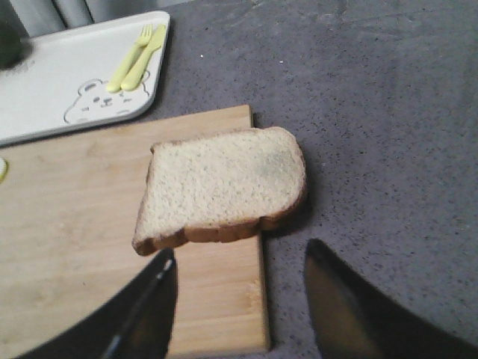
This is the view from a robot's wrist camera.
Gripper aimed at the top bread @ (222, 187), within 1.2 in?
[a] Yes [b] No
[b]
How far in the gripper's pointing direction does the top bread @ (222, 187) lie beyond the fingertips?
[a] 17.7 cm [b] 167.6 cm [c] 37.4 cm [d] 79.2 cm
[a]
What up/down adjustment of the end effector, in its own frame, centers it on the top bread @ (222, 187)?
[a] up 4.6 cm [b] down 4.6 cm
[b]
